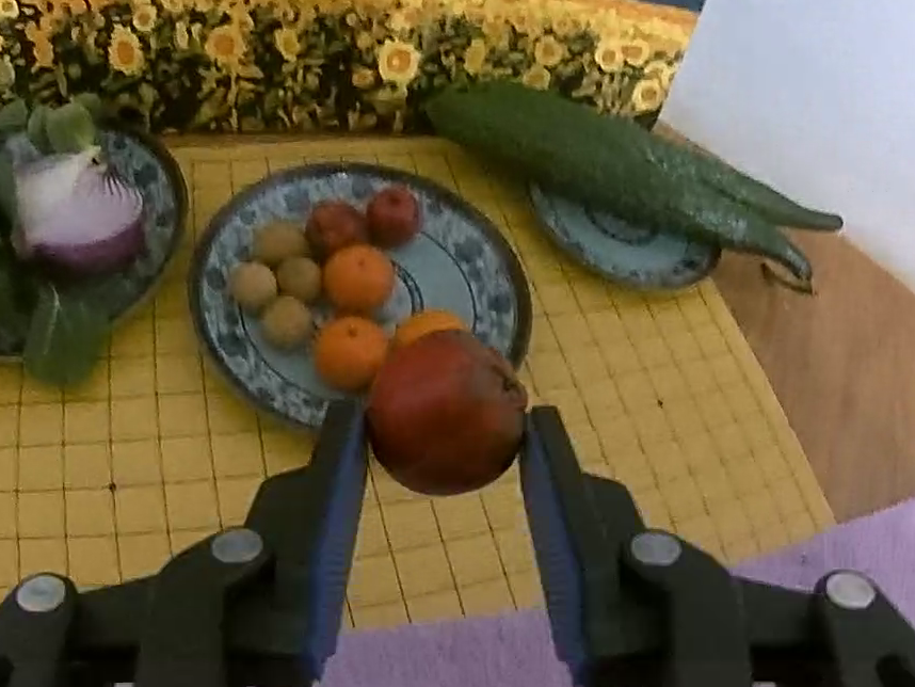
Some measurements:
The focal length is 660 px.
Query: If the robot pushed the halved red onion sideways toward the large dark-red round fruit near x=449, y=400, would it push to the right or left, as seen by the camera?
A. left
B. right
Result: B
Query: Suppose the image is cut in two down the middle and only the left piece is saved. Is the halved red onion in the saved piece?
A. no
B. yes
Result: B
